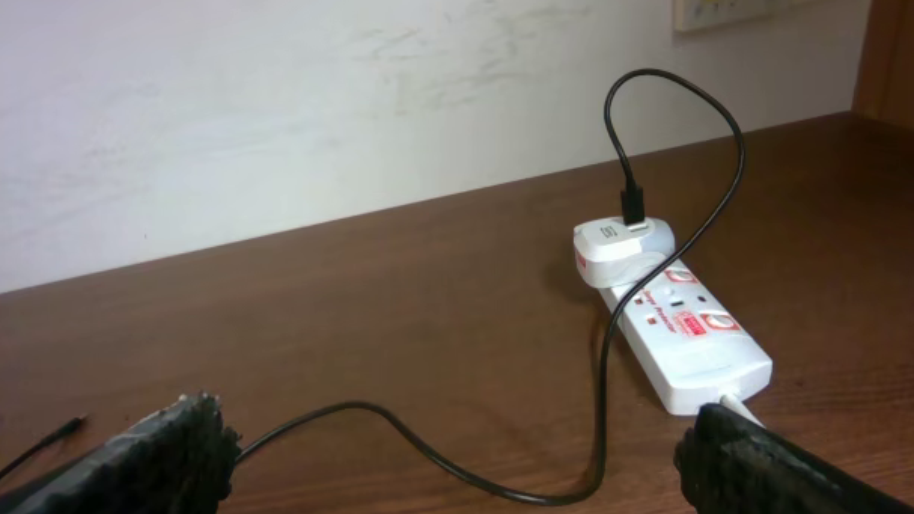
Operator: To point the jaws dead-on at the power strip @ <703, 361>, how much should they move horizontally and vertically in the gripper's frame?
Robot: 5.6 inches to the right; 4.3 inches down
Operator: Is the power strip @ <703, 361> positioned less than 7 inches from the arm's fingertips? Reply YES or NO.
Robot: NO
